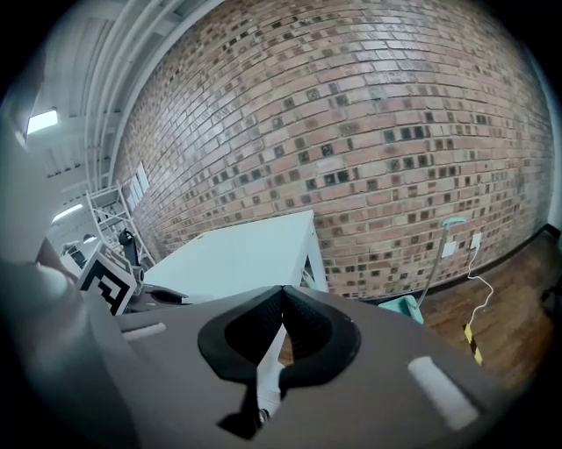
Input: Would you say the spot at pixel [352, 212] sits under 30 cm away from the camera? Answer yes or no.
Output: No.
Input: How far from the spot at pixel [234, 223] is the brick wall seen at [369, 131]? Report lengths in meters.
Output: 0.807 m or so.
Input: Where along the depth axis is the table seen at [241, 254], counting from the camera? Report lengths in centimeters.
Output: It's 39.2 cm away.
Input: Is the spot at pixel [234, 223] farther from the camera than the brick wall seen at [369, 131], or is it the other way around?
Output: The spot at pixel [234, 223], I'd say.
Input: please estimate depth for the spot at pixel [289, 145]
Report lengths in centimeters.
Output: Roughly 50.9 cm from the viewpoint.
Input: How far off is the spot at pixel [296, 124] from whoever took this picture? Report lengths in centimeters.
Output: I'd estimate 46.7 cm.
